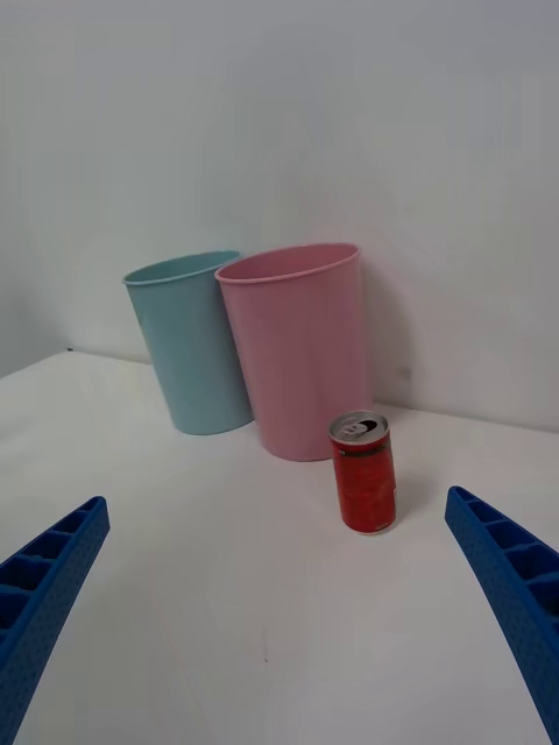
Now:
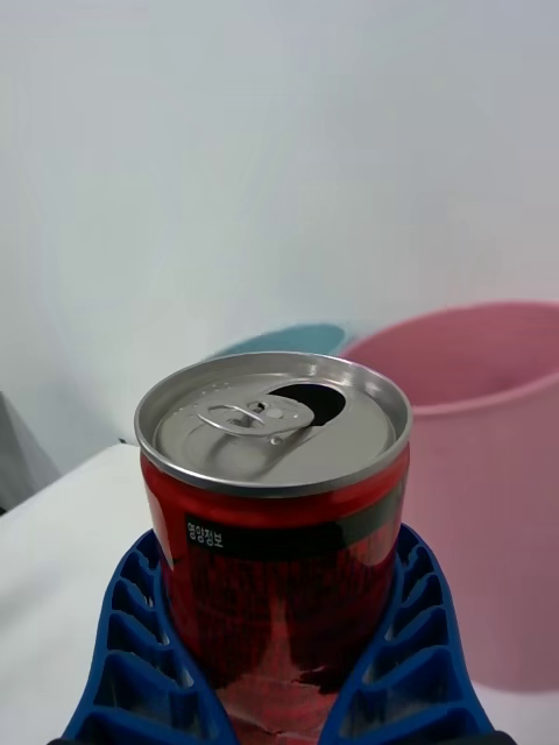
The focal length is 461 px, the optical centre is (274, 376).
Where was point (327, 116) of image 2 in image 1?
[238, 106]
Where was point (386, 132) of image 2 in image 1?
[271, 123]
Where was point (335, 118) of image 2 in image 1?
[243, 108]
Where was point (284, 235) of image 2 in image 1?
[206, 182]
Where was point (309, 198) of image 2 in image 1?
[223, 158]
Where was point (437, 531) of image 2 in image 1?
[262, 352]
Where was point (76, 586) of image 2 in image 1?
[28, 429]
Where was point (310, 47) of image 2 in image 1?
[230, 59]
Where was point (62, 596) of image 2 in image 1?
[17, 434]
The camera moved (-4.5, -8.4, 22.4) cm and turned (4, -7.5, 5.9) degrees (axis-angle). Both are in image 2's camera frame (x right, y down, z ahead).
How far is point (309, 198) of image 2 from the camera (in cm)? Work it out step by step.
Same point in image 1: (223, 158)
Lens distortion: small
With the camera's turn undone = (223, 158) rotated by (-4, 7.5, -5.9) degrees = (264, 201)
Parallax in x = 264 − 309 = -45 px
Pixels from centre = 264 − 274 = -10 px
Depth = (focal length × move right − pixels from centre × move ahead) ÷ parallax = (461 × (-4.5) − (-10) × 22.4) ÷ (-45) = (-2074.5 − (-224)) ÷ (-45) = -1850.5 ÷ (-45) = 41.1 cm
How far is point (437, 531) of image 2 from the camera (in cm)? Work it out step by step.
Same point in image 1: (262, 352)
Lens distortion: small
With the camera's turn undone = (262, 352) rotated by (-4, 7.5, -5.9) degrees = (322, 382)
Parallax in y = 382 − 531 = -149 px
Pixels from centre = 382 − 376 = 6 px
Depth = (focal length × move down − pixels from centre × move ahead) ÷ parallax = (461 × (-8.4) − 6 × 22.4) ÷ (-149) = (-3872.4 − 134.4) ÷ (-149) = -4006.8 ÷ (-149) = 26.9 cm
